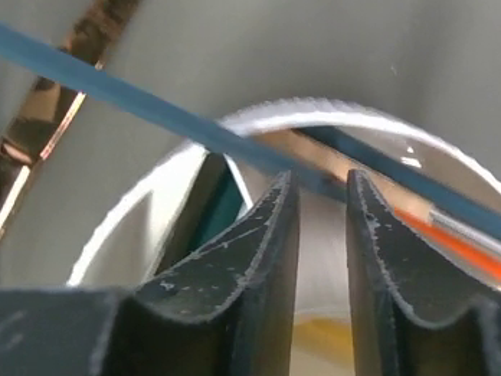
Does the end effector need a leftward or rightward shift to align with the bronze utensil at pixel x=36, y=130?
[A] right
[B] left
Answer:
[B]
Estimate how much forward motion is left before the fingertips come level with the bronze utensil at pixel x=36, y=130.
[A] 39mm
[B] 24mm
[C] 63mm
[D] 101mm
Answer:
[C]
